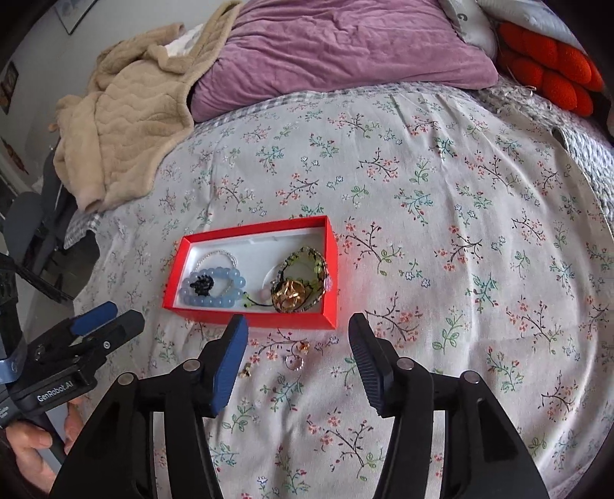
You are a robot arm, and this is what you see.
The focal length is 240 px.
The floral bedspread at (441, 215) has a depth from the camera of 0.228 meters.
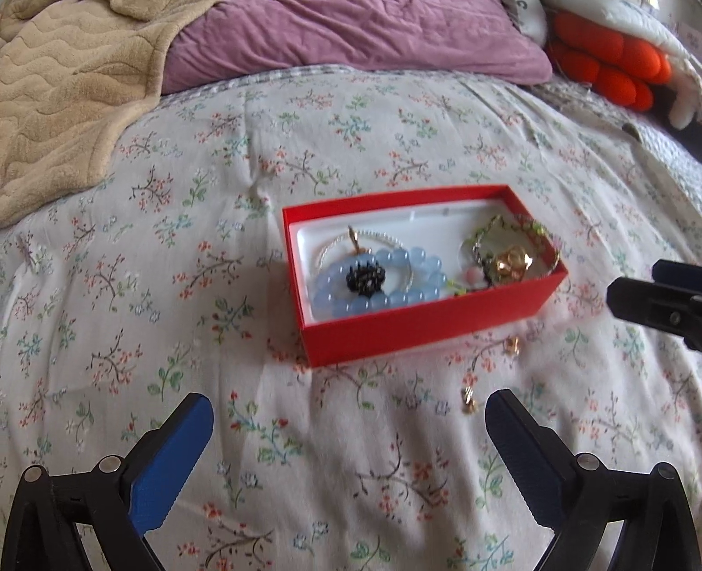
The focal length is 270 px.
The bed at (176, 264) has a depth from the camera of 0.242 meters.
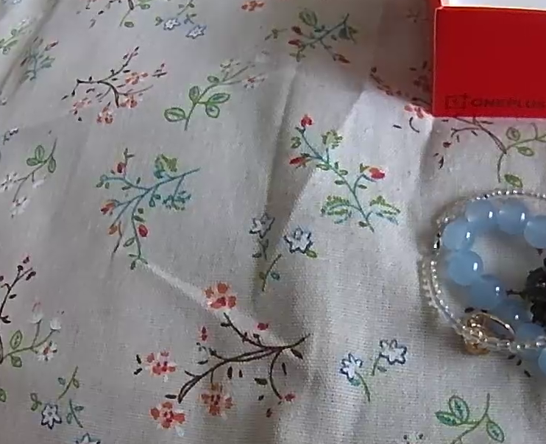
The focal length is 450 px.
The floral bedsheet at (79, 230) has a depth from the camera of 0.216 meters.
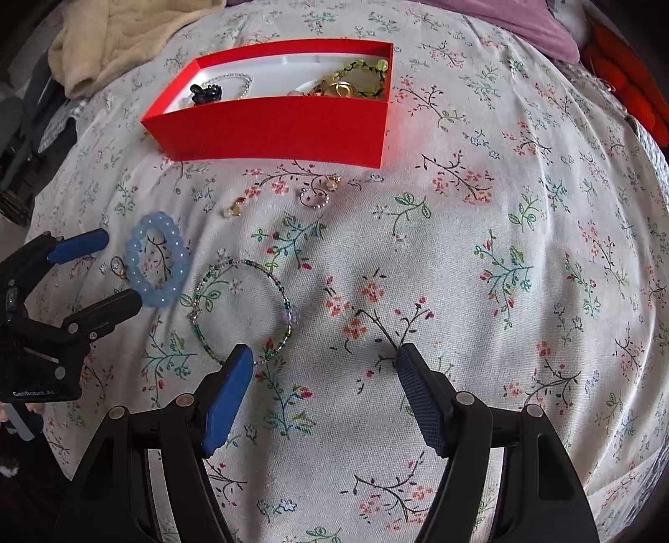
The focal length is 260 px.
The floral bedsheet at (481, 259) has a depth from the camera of 0.130 meters.
